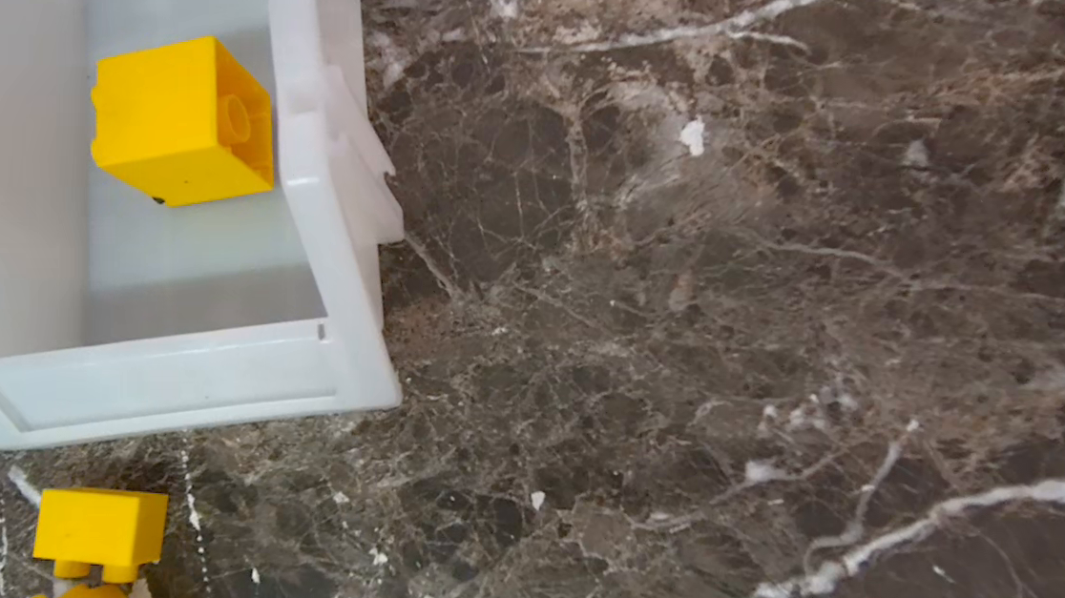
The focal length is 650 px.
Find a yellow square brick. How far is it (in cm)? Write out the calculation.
Pixel: (97, 526)
Endpoints: (38, 528), (161, 540)
Size in pixels = √((161 − 38)² + (540 − 528)²) = 124 px
Real size ≈ 3.5 cm
Depth = focal length × real size ÷ size in pixels = 650 × 3.5 ÷ 124 = 18.3 cm
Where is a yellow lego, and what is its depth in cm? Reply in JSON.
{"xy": [180, 106], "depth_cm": 18.5}
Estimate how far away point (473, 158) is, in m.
0.213
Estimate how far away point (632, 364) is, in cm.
20.0
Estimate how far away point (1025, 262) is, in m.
0.193
